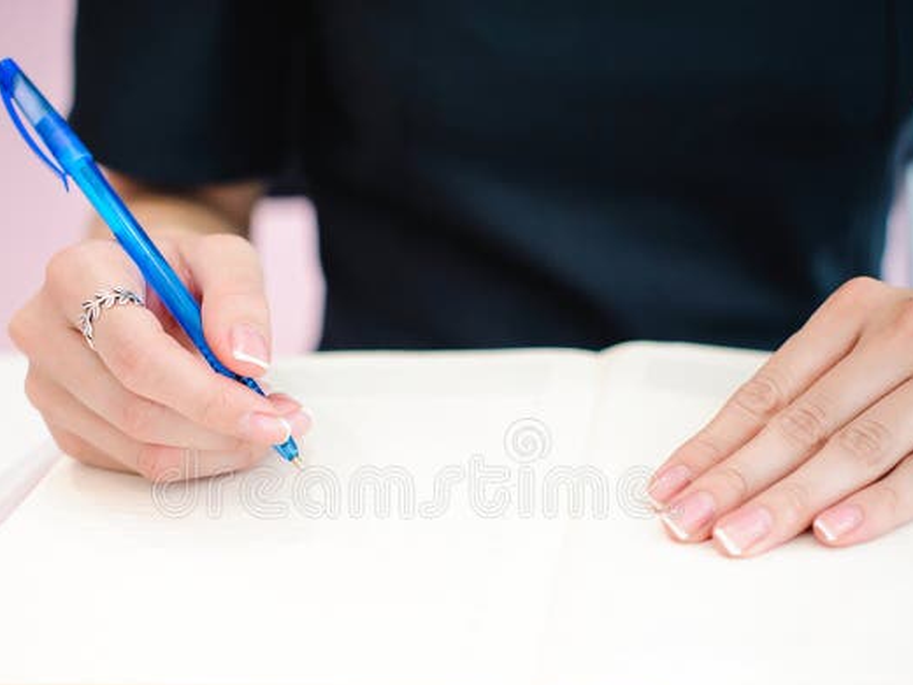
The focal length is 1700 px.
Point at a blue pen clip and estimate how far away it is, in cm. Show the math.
Location: (27, 108)
Opposite edges: (2, 60), (69, 190)
Apparent span = sqrt((69 - 2)^2 + (190 - 60)^2) = 146 px
Real span: about 4.0 cm
Distance = focal length * real span / apparent span = 1700 * 4.0 / 146 = 46.6 cm
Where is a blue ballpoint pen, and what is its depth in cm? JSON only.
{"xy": [111, 213], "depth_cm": 45.7}
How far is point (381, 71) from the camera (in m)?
0.590
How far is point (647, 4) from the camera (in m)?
0.566
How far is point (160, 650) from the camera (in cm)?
40.1
